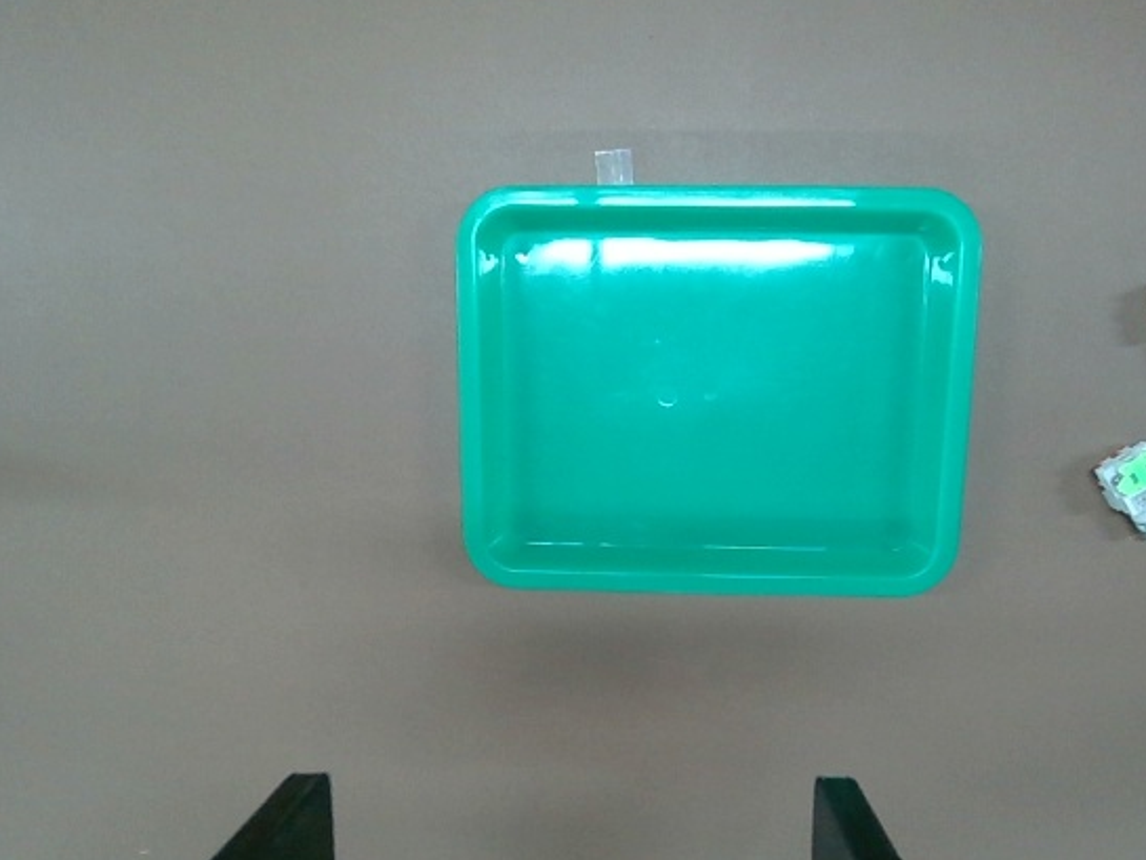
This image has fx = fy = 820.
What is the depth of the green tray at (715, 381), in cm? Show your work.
Actual span: about 33.3 cm
Edge pixels: (461, 391), (970, 391)
Apparent span = 970 - 461 = 509 px
Distance = focal length * actual span / apparent span = 820 * 33.3 / 509 = 53.6 cm
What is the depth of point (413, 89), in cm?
52.9
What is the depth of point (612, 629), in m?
0.60
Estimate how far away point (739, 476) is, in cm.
57.3
